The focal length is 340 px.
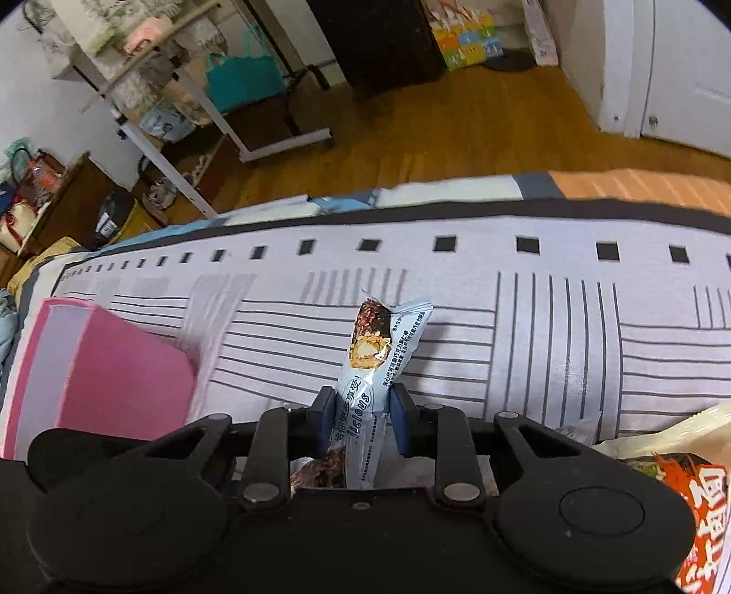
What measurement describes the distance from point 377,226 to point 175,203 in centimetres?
144.6

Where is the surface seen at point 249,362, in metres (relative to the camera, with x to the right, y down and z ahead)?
(-0.082, 0.032, 0.242)

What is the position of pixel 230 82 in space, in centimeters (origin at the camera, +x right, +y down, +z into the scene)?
(-47.6, -86.6, 96.8)

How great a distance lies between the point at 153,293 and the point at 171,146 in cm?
152.4

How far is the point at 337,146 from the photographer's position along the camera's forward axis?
1046mm

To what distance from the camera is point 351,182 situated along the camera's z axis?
94.2cm

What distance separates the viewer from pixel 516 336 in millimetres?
179

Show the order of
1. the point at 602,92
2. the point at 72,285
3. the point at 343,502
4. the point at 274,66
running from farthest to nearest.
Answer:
the point at 274,66
the point at 602,92
the point at 72,285
the point at 343,502

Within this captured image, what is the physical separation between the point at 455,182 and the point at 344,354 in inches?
6.71

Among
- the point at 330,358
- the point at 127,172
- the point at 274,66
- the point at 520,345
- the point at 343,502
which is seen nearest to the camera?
the point at 343,502

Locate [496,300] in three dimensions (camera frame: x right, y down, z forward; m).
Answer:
(0.080, -0.011, 0.192)

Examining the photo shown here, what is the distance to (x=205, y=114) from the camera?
1120mm

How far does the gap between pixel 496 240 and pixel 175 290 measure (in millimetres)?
306

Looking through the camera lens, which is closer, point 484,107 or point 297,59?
point 484,107

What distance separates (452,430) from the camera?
8.2cm

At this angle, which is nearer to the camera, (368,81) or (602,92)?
(602,92)

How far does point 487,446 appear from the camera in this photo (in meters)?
0.083

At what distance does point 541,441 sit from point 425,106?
3.976 ft

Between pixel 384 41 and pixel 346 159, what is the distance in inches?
19.80

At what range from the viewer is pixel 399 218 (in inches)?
9.91

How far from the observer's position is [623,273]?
165 mm

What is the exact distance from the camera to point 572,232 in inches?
7.53

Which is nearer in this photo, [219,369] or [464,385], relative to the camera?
[464,385]
